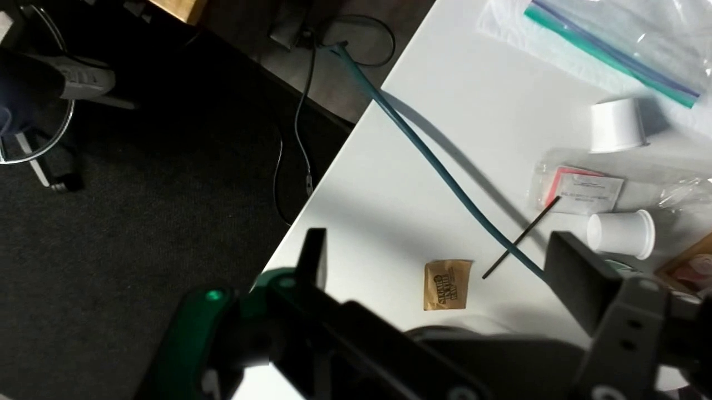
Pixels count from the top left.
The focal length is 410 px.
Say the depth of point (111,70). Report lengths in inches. About 44.0in.
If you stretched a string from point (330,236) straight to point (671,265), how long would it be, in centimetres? Somewhere around 36.6cm.
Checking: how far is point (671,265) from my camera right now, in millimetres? The camera is 436mm from point (671,265).
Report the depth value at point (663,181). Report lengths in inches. Approximately 16.3in.
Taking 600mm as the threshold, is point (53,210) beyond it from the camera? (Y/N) Y.
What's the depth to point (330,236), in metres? Approximately 0.450m.
